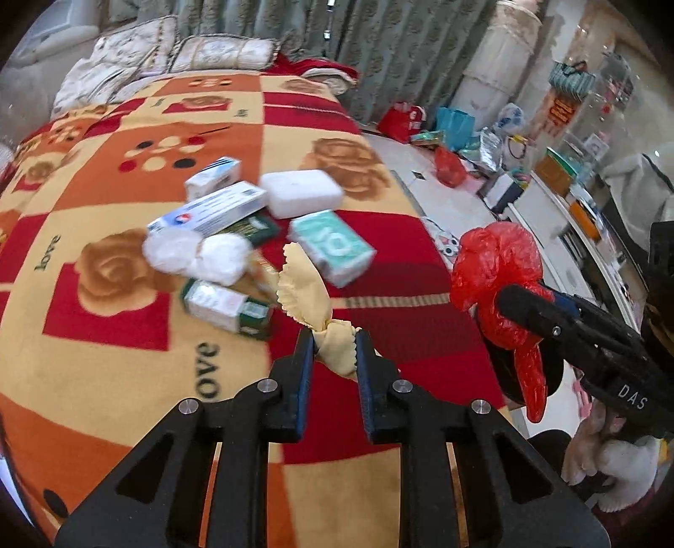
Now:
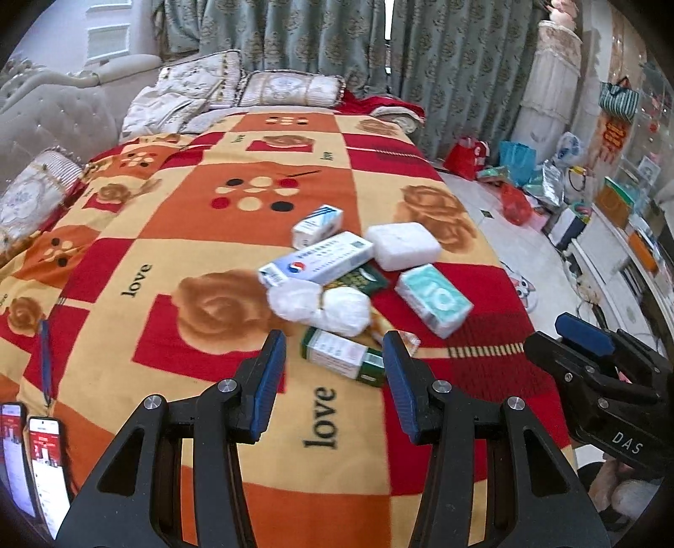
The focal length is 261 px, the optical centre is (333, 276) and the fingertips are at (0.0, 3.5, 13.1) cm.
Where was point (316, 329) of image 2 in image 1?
[195, 280]
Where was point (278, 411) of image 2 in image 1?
[161, 371]
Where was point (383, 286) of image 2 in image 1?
[273, 234]
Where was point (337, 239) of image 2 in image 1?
[229, 189]
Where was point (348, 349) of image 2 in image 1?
[225, 299]
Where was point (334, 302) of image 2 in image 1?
[210, 249]
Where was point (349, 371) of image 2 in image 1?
[229, 323]
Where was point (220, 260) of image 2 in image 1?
[121, 222]
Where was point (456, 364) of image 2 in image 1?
[355, 315]
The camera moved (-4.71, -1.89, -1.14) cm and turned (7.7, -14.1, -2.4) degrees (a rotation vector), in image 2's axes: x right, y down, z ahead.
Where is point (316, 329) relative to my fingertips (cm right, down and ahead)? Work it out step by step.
Match in image 1: (195, 280)
Lens distortion: too large to triangulate
Depth ≈ 21.8 cm
Right of the camera = (x - centre x) × depth / focal length = (316 - 333) × 21.8 / 261 = -1.4 cm
Down from the camera = (y - centre y) × depth / focal length = (329 - 276) × 21.8 / 261 = 4.4 cm
Offset = (right, down, depth) - fingertips = (-1.4, 4.4, 21.8) - (0.0, 3.5, 13.1) = (-1.4, 0.9, 8.7) cm
Between the fingers? no
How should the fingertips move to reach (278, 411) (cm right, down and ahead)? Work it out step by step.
Match in image 1: (161, 371)
Lens distortion: too large to triangulate
Depth ≈ 18.4 cm
Right of the camera ≈ -4.4 cm
Down from the camera ≈ 10.7 cm
Offset = (right, down, depth) - fingertips = (-4.4, 10.7, 18.4) - (0.0, 3.5, 13.1) = (-4.4, 7.2, 5.3) cm
Between the fingers? no
